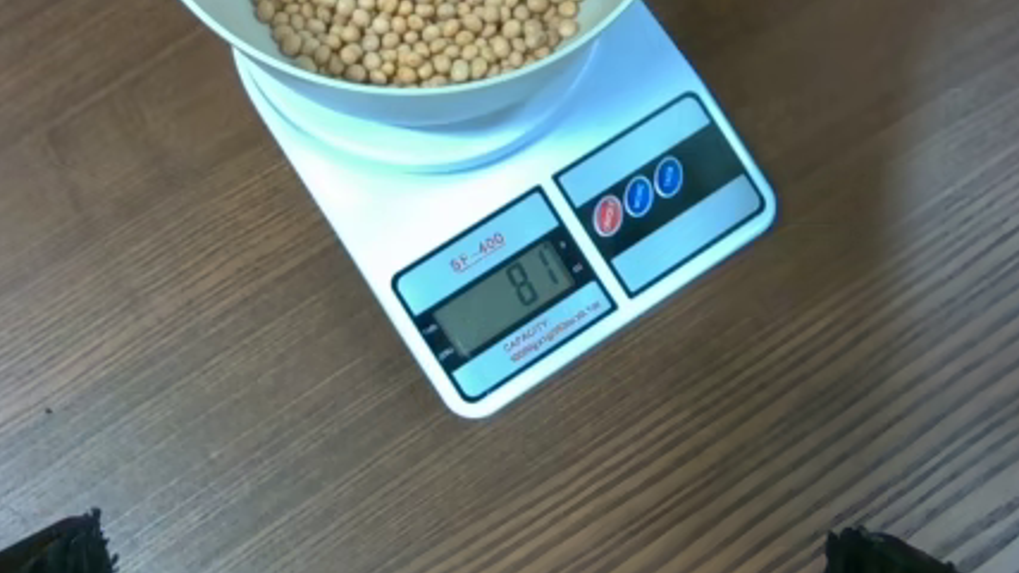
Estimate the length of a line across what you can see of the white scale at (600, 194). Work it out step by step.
Physical span: about 14.8 cm
Opposite edges: (349, 247), (668, 41)
Span in pixels = sqrt((668 - 349)^2 + (247 - 41)^2) = 380 px
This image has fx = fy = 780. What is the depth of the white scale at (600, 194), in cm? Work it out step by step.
Depth = focal length * physical span / span in pixels = 780 * 14.8 / 380 = 30.4 cm
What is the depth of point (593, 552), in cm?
29.4
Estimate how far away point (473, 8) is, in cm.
26.6
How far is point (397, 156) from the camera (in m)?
0.279
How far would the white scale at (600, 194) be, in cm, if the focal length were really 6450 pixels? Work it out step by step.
Depth = focal length * physical span / span in pixels = 6450 * 14.8 / 380 = 251.2 cm
